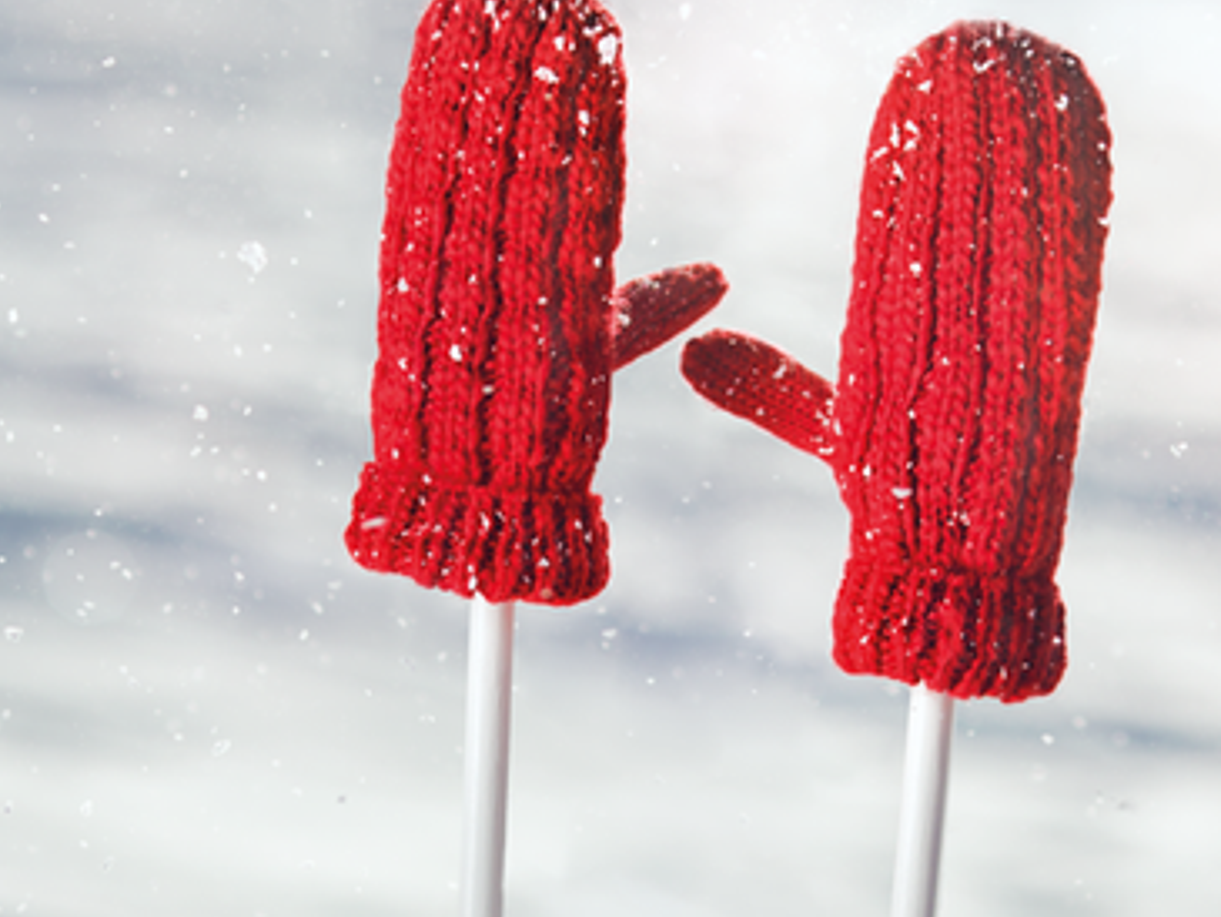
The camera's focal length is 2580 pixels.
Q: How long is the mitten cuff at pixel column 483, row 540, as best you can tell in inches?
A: 3.7
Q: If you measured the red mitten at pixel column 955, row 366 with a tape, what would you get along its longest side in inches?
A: 9.2
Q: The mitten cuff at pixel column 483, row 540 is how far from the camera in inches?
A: 36.2
